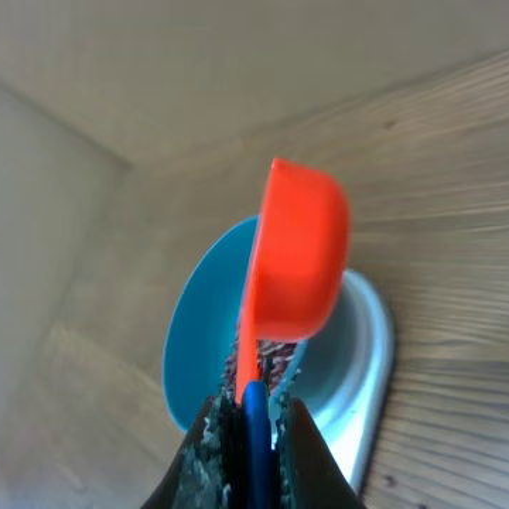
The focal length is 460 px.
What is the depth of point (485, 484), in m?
0.26
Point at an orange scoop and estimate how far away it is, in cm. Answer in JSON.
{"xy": [297, 262], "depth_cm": 13.0}
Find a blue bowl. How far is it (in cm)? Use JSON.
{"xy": [207, 311], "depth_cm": 41.2}
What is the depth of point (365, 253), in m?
0.41
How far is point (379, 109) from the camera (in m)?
0.49
